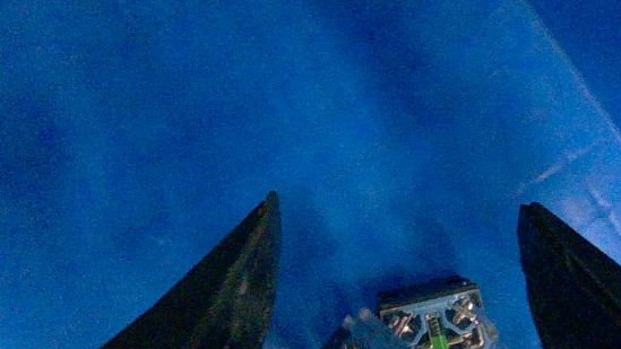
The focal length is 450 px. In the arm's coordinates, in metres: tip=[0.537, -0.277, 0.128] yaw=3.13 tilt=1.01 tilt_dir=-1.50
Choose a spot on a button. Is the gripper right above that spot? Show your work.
Button: pixel (437, 326)
Going straight down, the gripper lands at: (403, 267)
Gap right in the picture ≈ 0.011 m
Gap up in the picture ≈ -0.021 m
Picture right, in the arm's axes = (cos(yaw), sin(yaw)) = (cos(3.13), sin(3.13)) = (-1.000, 0.012)
Picture up, in the arm's axes = (-sin(yaw), cos(yaw)) = (-0.012, -1.000)
Move = gap right × picture right + gap up × picture up = 0.011 × (-1.000, 0.012) + (-0.021) × (-0.012, -1.000) = (-0.011, 0.021) m
Target = tip + move = (0.537, -0.277) + (-0.011, 0.021) = (0.526, -0.256) m
Distance to move = √((-0.011)² + 0.021²) = 0.024 m
Lined up (within 0.02 m)? 0.024 ≥ 0.02, so no
